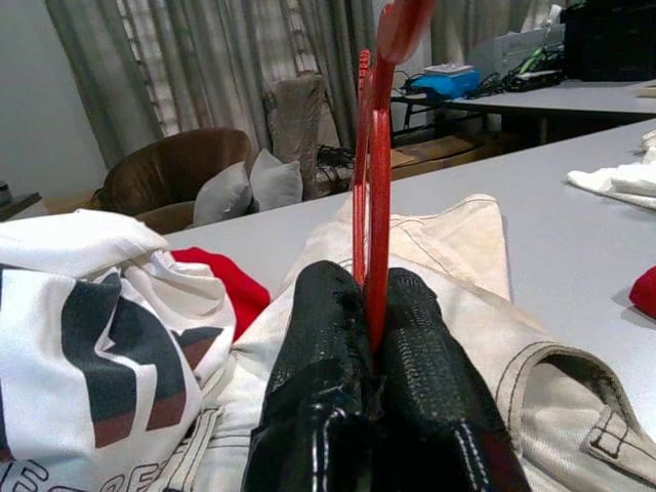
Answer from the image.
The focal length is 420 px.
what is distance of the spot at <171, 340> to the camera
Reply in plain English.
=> 0.217 metres.
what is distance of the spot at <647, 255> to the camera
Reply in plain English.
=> 0.352 metres.
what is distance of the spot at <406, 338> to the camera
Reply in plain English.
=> 0.066 metres.
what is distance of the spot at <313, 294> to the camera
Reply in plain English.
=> 0.075 metres.
